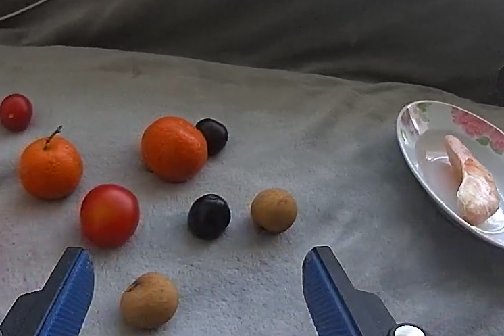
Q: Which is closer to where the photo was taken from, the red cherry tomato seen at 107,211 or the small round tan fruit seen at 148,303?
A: small round tan fruit
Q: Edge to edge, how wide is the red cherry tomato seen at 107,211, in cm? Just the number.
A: 3.1
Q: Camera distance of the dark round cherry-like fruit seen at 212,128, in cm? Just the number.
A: 28.2
